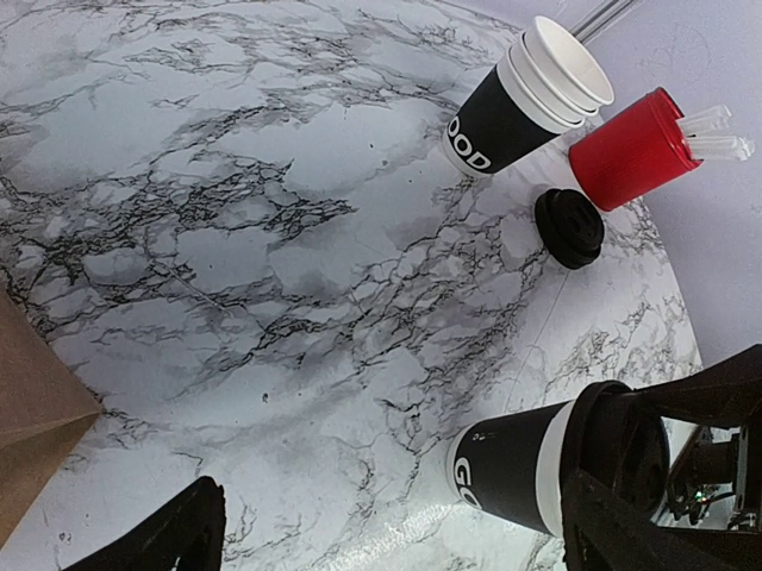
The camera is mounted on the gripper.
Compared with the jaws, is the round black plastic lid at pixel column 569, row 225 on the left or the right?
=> right
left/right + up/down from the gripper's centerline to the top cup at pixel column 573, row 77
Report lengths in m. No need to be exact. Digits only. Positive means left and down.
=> -0.12, -0.13
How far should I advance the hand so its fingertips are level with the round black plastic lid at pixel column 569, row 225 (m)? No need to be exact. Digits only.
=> 0.30
